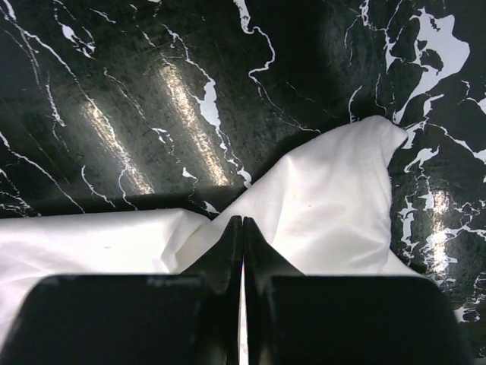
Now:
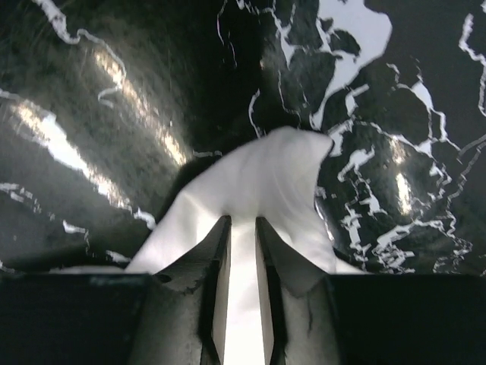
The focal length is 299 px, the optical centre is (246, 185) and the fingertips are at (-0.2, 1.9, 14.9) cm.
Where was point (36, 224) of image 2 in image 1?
[164, 166]
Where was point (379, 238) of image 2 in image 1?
[428, 237]
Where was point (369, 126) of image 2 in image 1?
[438, 128]
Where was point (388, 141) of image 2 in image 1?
[452, 144]
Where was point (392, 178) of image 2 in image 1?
[449, 179]
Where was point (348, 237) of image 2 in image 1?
[401, 230]
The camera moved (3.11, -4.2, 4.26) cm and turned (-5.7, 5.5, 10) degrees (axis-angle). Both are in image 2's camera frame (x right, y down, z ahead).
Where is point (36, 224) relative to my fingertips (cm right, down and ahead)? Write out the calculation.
In image 1: (164, 166)
Lens distortion: small
With the camera's turn undone = (164, 166) rotated by (5.7, -5.5, -10) degrees = (127, 153)
Parallax in x = 127 - 36 = 91 px
Pixels from centre = 127 - 246 = -119 px
Depth = (focal length * move right - pixels from centre * move ahead) / parallax = (299 * 3.11 - (-119) * 4.26) / 91 = (929.89 - (-506.94)) / 91 = 1436.83 / 91 = 15.8 cm
Right of the camera ≈ -11.3 cm
Down from the camera ≈ 2.1 cm
Offset = (right, down, depth) - fingertips = (-11.3, 2.1, 15.8) - (-0.2, 1.9, 14.9) = (-11.1, 0.2, 0.9) cm
Is that point where the fingertips would close? no
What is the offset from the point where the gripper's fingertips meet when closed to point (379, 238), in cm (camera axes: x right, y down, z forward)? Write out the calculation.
In image 1: (428, 237)
Lens distortion: small
With the camera's turn undone = (428, 237) rotated by (5.7, -5.5, -10) degrees = (393, 177)
Parallax in y = 177 - 238 = -61 px
Pixels from centre = 177 - 185 = -8 px
Depth = (focal length * move down - pixels from centre * move ahead) / parallax = (299 * (-4.2) - (-8) * 4.26) / (-61) = (-1255.8 - (-34.08)) / (-61) = -1221.72 / (-61) = 20.0 cm
Right of the camera = (x - centre x) * depth / focal length = (379 - 246) * 20.0 / 299 = 8.9 cm
Down from the camera = (y - centre y) * depth / focal length = (238 - 185) * 20.0 / 299 = 3.5 cm
Offset = (right, down, depth) - fingertips = (8.9, 3.5, 20.0) - (-0.2, 1.9, 14.9) = (9.1, 1.6, 5.1) cm
Is that point where the fingertips would close? no
